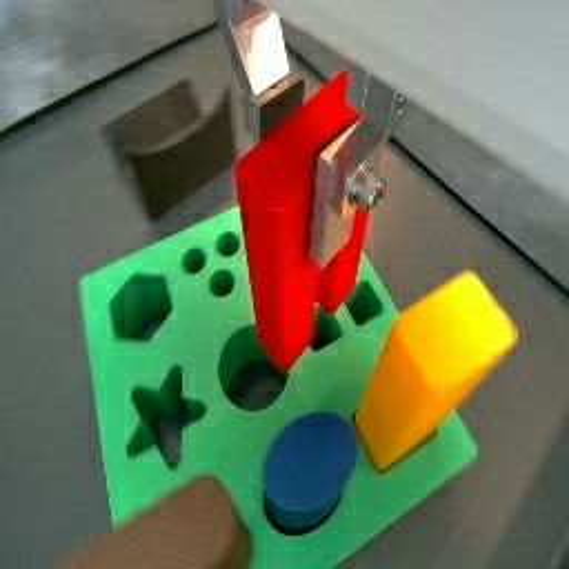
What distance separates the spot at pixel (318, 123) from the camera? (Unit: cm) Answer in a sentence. The z-distance from the camera to the spot at pixel (318, 123) is 12.9 centimeters.
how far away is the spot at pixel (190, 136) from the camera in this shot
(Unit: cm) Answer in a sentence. The z-distance from the camera to the spot at pixel (190, 136) is 36.5 centimeters.
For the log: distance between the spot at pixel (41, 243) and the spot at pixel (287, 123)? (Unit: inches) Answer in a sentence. As the crow flies, the spot at pixel (41, 243) to the spot at pixel (287, 123) is 14.2 inches.
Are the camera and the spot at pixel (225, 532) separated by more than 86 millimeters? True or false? True
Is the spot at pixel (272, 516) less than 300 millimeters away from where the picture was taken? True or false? True
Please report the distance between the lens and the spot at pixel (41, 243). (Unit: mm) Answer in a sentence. Relative to the camera, the spot at pixel (41, 243) sits at a depth of 376 millimeters.
